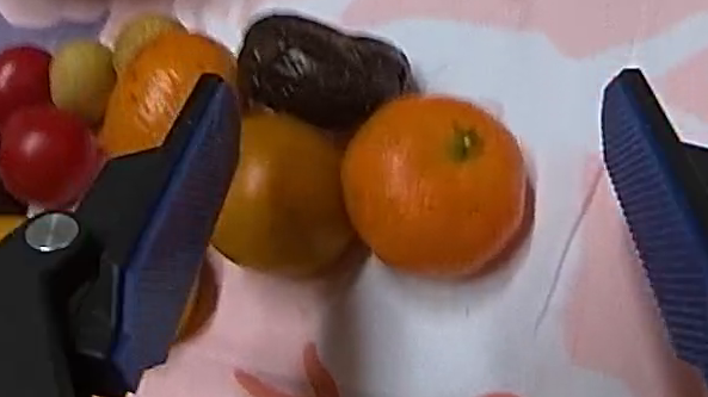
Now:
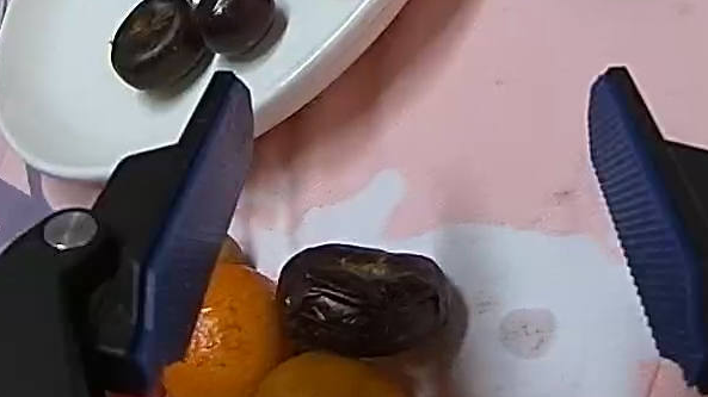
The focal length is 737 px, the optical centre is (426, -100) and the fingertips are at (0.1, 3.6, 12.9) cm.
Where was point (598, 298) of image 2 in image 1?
[548, 95]
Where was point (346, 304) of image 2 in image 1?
[318, 61]
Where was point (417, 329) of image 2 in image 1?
[385, 95]
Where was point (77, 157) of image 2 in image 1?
out of view
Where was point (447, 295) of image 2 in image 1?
[410, 70]
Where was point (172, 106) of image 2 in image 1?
out of view
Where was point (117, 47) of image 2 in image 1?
out of view
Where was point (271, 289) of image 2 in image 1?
[230, 54]
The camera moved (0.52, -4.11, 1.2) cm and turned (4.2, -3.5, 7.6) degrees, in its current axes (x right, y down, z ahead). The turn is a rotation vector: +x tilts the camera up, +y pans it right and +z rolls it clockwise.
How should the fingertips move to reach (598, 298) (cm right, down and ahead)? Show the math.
Same point in image 1: (548, 95)
Lens distortion: too large to triangulate
Estimated depth ≈ 15.1 cm
Right of the camera ≈ 4.0 cm
Down from the camera ≈ 9.4 cm
Offset = (right, down, depth) − fingertips = (4.0, 9.4, 15.1) − (0.1, 3.6, 12.9) = (3.9, 5.8, 2.2) cm
Between the fingers? no
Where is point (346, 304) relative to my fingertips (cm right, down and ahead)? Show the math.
Same point in image 1: (318, 61)
Lens distortion: too large to triangulate
Estimated depth ≈ 14.6 cm
Right of the camera ≈ -1.8 cm
Down from the camera ≈ 9.0 cm
Offset = (right, down, depth) − fingertips = (-1.8, 9.0, 14.6) − (0.1, 3.6, 12.9) = (-1.9, 5.4, 1.7) cm
Between the fingers? no
